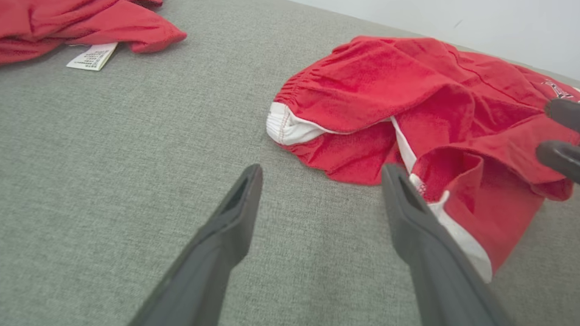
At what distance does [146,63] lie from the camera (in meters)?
0.249

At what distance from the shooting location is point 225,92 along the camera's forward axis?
0.234 meters

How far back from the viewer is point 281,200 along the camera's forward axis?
18.1cm

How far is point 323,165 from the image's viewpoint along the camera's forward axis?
18.9 cm

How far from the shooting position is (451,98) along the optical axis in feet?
0.600

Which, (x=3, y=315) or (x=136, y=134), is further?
(x=136, y=134)

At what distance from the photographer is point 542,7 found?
51.3 cm

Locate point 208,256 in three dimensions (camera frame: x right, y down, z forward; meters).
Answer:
(-0.020, 0.023, 0.073)

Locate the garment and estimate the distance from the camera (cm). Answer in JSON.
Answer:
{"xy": [415, 91], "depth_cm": 17.1}

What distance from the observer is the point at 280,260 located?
0.525ft

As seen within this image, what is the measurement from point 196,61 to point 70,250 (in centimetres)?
17.0

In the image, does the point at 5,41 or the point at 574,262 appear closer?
the point at 574,262

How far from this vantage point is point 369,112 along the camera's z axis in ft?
0.554

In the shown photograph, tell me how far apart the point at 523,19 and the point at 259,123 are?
2.081ft

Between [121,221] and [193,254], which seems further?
[121,221]

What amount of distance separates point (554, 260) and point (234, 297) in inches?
8.00

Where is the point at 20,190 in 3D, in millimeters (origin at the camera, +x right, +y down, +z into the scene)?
(-148, 15, 170)

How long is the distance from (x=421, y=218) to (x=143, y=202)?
15.1cm
